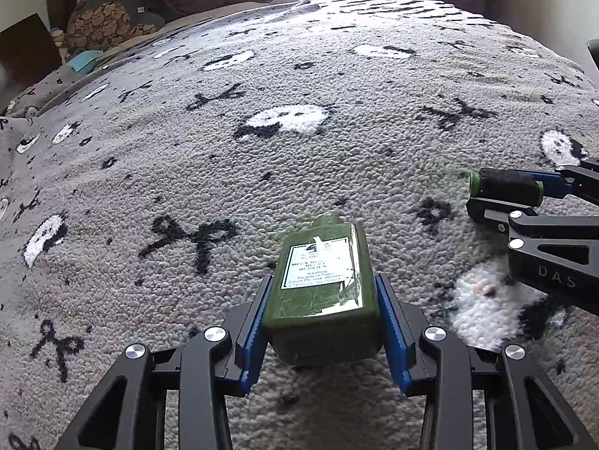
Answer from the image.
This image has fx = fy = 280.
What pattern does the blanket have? It has black bow shapes, small dark spots and black and white character-like patches on grey.
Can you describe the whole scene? A fuzzy grey blanket with black and white designs is spread over what looks like a bed. In the foreground, a green bottle with a white label sits between two black and blue gripper fingers. At the right edge, another black gripper is around a small dark cylindrical object with green ends.
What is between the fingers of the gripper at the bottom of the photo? A green bottle with a white label is between its fingers.
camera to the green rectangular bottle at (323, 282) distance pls 9.6 centimetres
